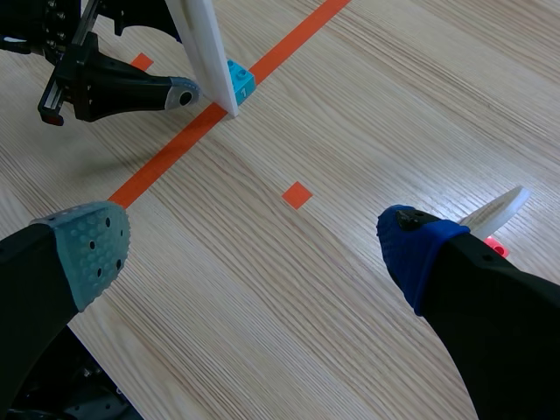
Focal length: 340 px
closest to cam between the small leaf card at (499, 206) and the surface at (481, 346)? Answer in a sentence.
The closer one is the surface at (481, 346).
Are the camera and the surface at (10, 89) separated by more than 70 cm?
no
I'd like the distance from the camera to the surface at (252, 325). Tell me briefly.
Approximately 27.0 cm.
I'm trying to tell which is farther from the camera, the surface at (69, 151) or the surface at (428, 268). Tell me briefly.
The surface at (69, 151), by depth.
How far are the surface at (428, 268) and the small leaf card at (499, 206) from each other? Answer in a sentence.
It comes to 14.1 cm.
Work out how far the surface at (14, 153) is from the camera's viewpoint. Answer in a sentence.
I'd say 32.8 cm.
